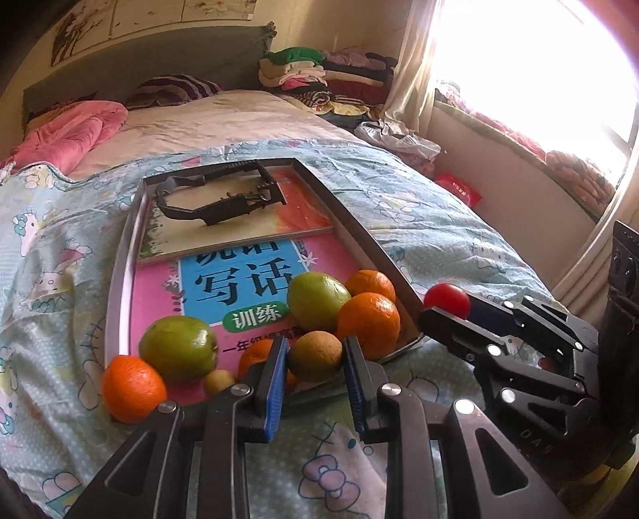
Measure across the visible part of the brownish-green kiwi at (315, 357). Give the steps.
True size ≈ 2.4 cm
Edge pixels: (315, 331), (315, 382)
Size in pixels = 382 − 331 = 51 px
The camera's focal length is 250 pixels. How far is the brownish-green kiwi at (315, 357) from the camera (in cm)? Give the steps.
Distance from the camera = focal length × true size / size in pixels = 250 × 2.4 / 51 = 11.8 cm
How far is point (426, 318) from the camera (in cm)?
13.0
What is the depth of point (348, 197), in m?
0.332
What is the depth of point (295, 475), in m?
0.114
